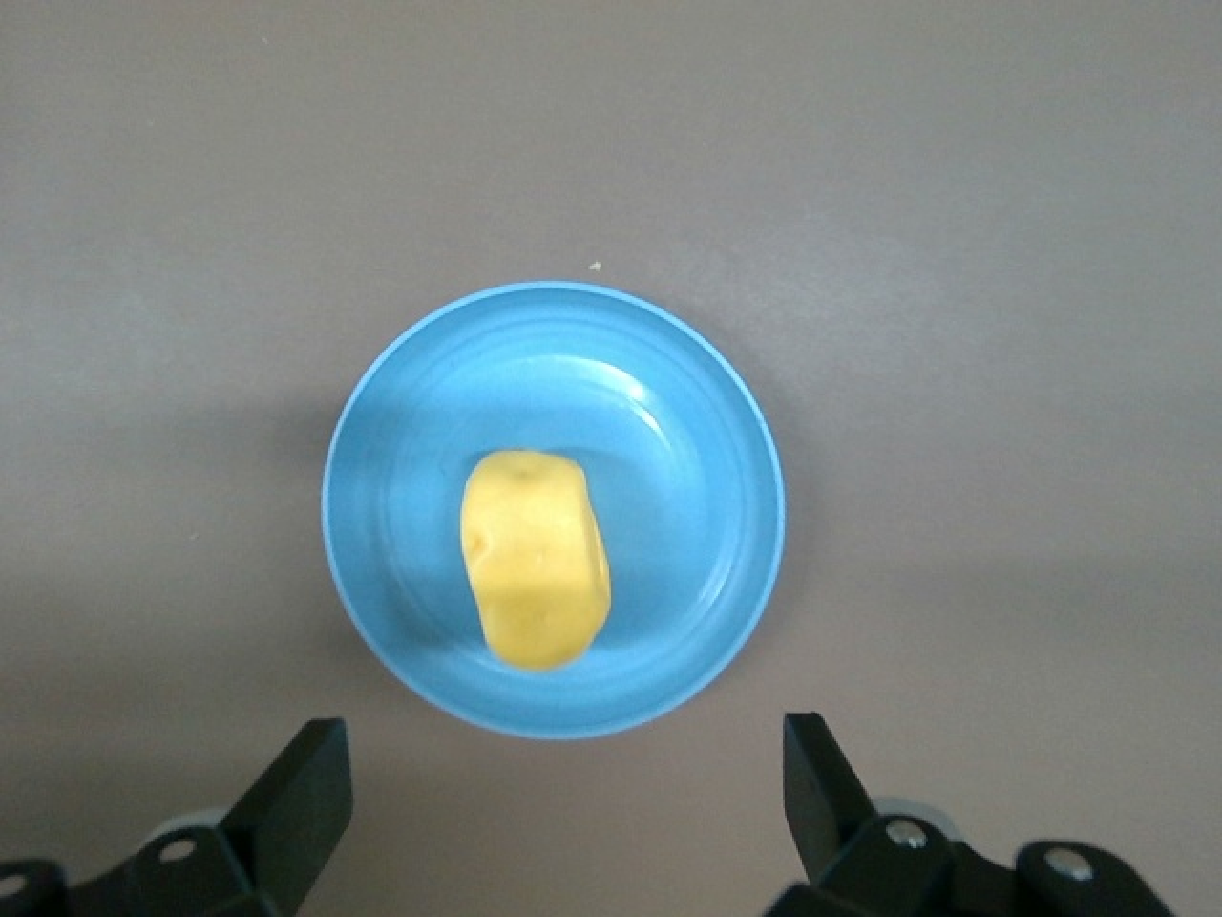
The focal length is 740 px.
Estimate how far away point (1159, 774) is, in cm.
33.8
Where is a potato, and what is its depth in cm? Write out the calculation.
Pixel: (535, 560)
Endpoints: (506, 451), (562, 663)
Apparent span = √((562 - 506)² + (663 - 451)²) = 219 px
Actual span ≈ 8.9 cm
Depth = focal length · actual span / apparent span = 740 · 8.9 / 219 = 30.1 cm
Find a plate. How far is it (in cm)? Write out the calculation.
Pixel: (728, 440)
Endpoints: (323, 511), (785, 511)
Apparent span = 785 - 323 = 462 px
Actual span ≈ 19.5 cm
Depth = focal length · actual span / apparent span = 740 · 19.5 / 462 = 31.2 cm
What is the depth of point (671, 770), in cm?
34.9
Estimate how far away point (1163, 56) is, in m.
0.301
